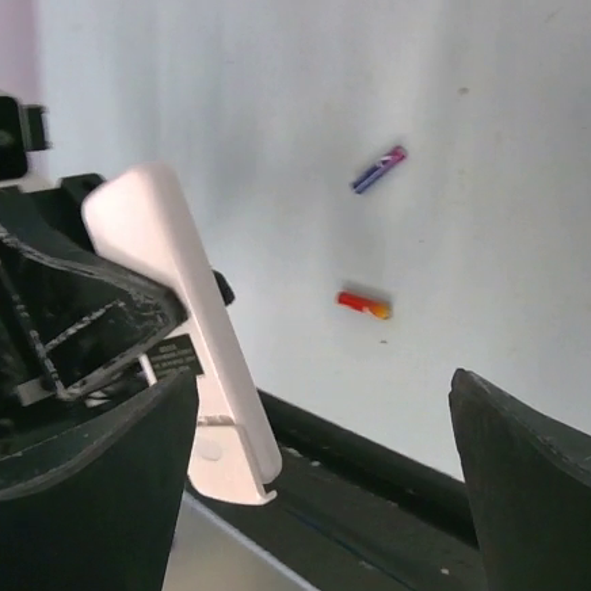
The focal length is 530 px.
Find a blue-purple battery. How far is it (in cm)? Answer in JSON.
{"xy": [395, 157], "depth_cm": 34.6}
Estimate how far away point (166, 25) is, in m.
0.489
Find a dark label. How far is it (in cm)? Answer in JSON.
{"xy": [172, 355], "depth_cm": 21.1}
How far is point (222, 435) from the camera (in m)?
0.204
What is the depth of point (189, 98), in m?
0.483
